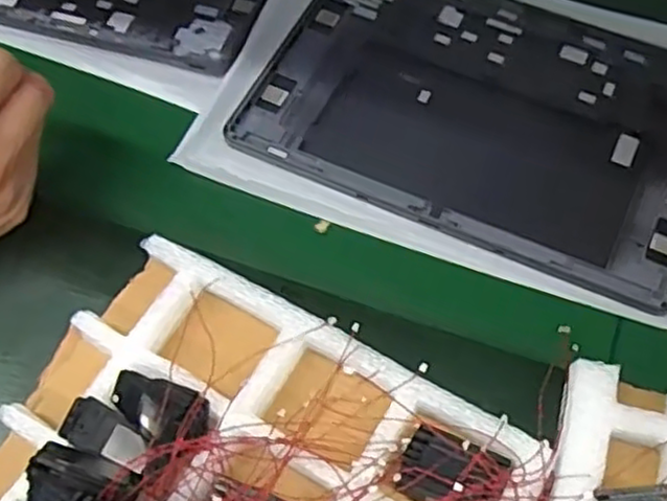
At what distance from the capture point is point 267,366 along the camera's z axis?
30.9 cm

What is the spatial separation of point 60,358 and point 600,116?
0.317 meters

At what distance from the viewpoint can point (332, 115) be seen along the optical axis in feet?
1.392

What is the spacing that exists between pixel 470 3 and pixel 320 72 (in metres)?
0.108

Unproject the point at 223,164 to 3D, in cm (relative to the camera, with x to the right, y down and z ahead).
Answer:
(-5.9, -4.6, 40.7)

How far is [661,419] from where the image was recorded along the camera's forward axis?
0.292 m

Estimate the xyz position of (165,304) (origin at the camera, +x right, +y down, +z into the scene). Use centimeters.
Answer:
(-7.5, 2.5, 33.3)

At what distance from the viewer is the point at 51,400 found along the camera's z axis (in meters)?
0.336

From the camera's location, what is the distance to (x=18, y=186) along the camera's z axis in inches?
14.36

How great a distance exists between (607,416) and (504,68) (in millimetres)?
227

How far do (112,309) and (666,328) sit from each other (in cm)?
26.9

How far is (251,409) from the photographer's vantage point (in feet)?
0.998

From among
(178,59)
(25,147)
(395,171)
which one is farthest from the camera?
(178,59)

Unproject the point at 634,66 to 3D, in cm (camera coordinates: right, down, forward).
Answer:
(17.9, -10.8, 43.1)

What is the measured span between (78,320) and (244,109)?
0.516ft

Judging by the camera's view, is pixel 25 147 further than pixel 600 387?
Yes

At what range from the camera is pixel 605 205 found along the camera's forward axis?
38.6cm

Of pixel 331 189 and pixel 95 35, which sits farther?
pixel 95 35

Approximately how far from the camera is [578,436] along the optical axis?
0.293 meters

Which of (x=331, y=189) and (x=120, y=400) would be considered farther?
(x=331, y=189)

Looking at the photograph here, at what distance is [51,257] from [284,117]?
147 millimetres

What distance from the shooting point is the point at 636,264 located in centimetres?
36.5

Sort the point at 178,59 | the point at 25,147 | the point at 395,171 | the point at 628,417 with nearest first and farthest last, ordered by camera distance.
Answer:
the point at 628,417
the point at 25,147
the point at 395,171
the point at 178,59
